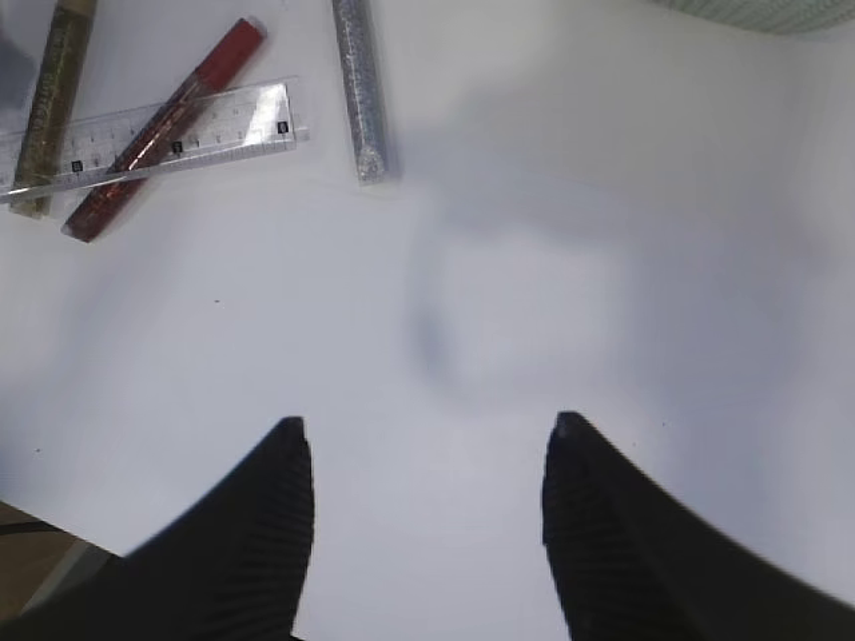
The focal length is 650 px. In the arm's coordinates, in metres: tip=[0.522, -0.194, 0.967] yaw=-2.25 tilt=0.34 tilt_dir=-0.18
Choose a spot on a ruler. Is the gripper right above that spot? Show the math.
Ruler: pixel (250, 120)
Spot straight below the gripper: (481, 301)
Gap right in the image ≈ -0.107 m
Gap up in the image ≈ 0.081 m
Image right, in the arm's axes = (cos(yaw), sin(yaw)) = (cos(-2.25), sin(-2.25)) = (-0.628, -0.778)
Image up, in the arm's axes = (-sin(yaw), cos(yaw)) = (0.778, -0.628)
Move = gap right × image right + gap up × image up = -0.107 × (-0.628, -0.778) + 0.081 × (0.778, -0.628) = (0.130, 0.032) m
New position = tip + move = (0.522, -0.194) + (0.130, 0.032) = (0.652, -0.162) m
Length of the move = √(0.130² + 0.032²) = 0.134 m
Lined up (within 0.02 m)? 0.134 ≥ 0.02, so no
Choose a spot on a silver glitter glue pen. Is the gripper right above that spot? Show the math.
Silver glitter glue pen: pixel (366, 119)
Spot straight below the gripper: (481, 301)
Gap right in the image ≈ -0.050 m
Gap up in the image ≈ 0.079 m
Image right, in the arm's axes = (cos(yaw), sin(yaw)) = (cos(-2.25), sin(-2.25)) = (-0.628, -0.778)
Image up, in the arm's axes = (-sin(yaw), cos(yaw)) = (0.778, -0.628)
Move = gap right × image right + gap up × image up = -0.050 × (-0.628, -0.778) + 0.079 × (0.778, -0.628) = (0.093, -0.011) m
New position = tip + move = (0.522, -0.194) + (0.093, -0.011) = (0.615, -0.205) m
Length of the move = √(0.093² + (-0.011)²) = 0.094 m
Lined up (within 0.02 m)? 0.094 ≥ 0.02, so no
